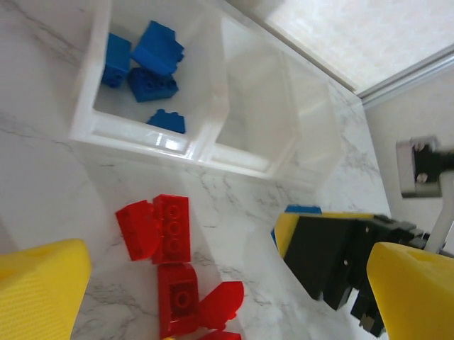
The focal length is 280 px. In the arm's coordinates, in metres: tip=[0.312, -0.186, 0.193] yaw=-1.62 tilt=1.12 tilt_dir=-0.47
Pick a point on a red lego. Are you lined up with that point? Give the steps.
Red lego: pixel (172, 208)
Spot straight below the gripper: (83, 278)
Offset right in the image ≈ 0.063 m
Offset up in the image ≈ 0.068 m
Image right, in the arm's axes = (cos(yaw), sin(yaw)) = (cos(-1.62), sin(-1.62)) = (-0.049, -0.999)
Image up, in the arm's axes = (-sin(yaw), cos(yaw)) = (0.999, -0.049)
Move = offset right × image right + offset up × image up = 0.063 × (-0.049, -0.999) + 0.068 × (0.999, -0.049) = (0.065, -0.066) m
Target = tip + move = (0.312, -0.186) + (0.065, -0.066) = (0.377, -0.252) m
Length of the move = √(0.065² + (-0.066)²) = 0.093 m
Lined up (within 0.02 m)? 0.093 ≥ 0.02, so no
